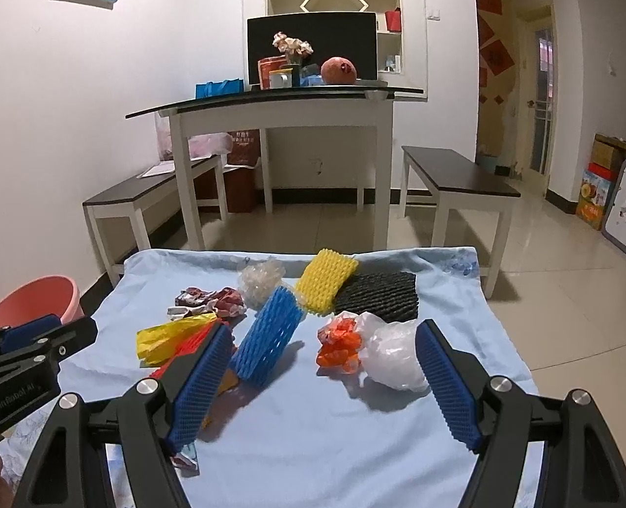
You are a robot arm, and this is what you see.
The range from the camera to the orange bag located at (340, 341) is 25.8 cm.
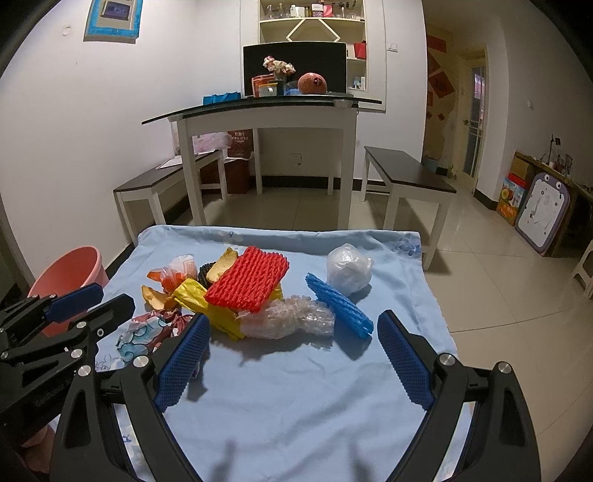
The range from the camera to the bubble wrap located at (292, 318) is 22.4 cm.
